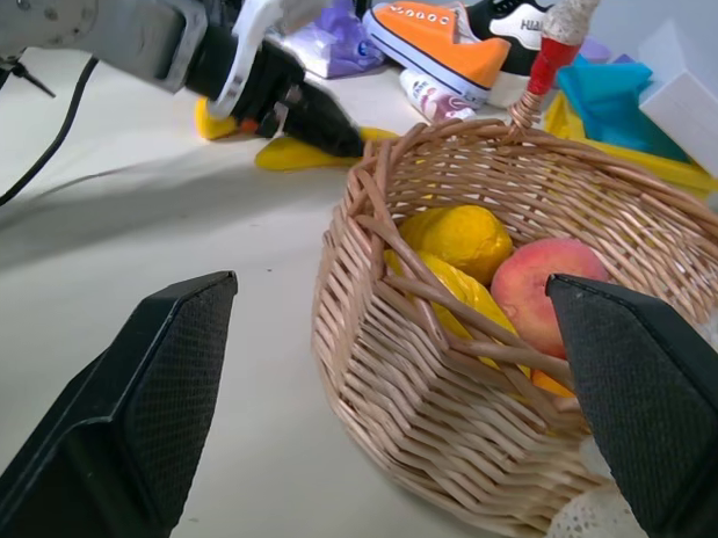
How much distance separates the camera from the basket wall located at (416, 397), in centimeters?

16.7 centimeters.

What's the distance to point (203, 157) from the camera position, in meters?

0.392 meters.

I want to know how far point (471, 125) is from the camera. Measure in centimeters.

26.5 centimeters.

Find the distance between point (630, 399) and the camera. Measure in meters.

0.074 meters.

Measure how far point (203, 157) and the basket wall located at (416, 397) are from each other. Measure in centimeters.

30.9 centimeters.

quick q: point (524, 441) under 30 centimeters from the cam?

Yep.

